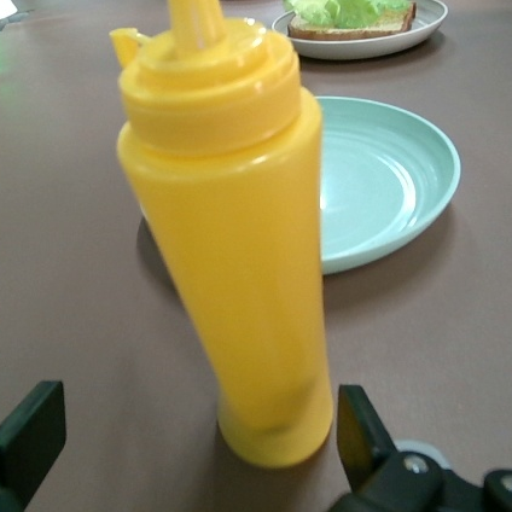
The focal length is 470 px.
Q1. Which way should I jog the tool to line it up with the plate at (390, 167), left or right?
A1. Hmm, right.

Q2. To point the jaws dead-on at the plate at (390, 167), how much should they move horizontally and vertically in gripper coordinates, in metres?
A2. The gripper should go 0.11 metres right and 0.08 metres up.

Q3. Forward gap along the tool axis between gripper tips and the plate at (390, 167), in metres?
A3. That'd be 0.15 metres.

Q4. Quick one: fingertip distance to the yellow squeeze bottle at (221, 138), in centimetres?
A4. 11 centimetres in a straight line.

